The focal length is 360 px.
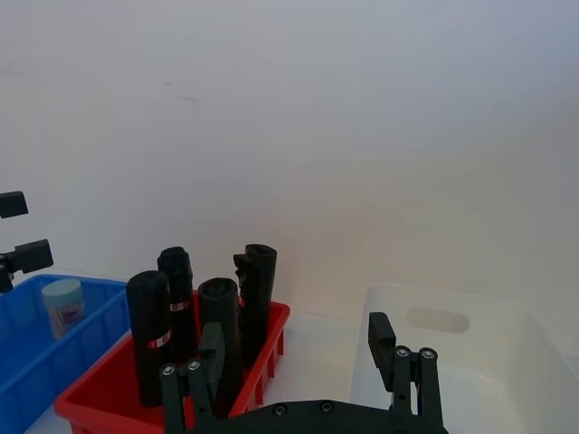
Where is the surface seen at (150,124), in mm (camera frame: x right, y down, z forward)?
(-231, -157, 596)

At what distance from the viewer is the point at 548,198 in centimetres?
46.8

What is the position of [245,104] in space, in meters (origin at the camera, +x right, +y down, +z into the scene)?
(-0.065, -0.173, 0.543)

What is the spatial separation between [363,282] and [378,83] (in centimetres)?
30.2

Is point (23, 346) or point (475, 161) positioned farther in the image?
point (23, 346)

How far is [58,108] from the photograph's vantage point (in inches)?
24.96

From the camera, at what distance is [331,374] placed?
1.571ft

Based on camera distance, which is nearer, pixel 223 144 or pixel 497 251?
pixel 497 251

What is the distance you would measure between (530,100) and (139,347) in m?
0.554

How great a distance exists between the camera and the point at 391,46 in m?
0.468

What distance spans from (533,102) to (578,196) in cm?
13.7

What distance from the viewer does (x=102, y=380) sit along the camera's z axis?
38.8 centimetres

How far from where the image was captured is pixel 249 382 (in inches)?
14.56

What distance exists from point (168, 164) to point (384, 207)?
1.197 feet

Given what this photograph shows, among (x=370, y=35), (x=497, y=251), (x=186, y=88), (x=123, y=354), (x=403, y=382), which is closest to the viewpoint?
(x=403, y=382)

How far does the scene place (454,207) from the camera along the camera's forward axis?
50.4 cm

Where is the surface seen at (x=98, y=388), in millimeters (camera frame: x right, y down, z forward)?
(-205, 185, 382)

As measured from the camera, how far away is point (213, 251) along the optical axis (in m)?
0.635

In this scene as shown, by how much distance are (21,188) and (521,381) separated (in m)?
0.903

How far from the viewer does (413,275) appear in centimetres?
54.7

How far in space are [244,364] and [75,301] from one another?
0.266 meters

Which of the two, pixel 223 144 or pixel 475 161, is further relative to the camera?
pixel 223 144

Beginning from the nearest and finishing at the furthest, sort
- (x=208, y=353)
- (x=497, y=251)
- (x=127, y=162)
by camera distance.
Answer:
1. (x=208, y=353)
2. (x=497, y=251)
3. (x=127, y=162)
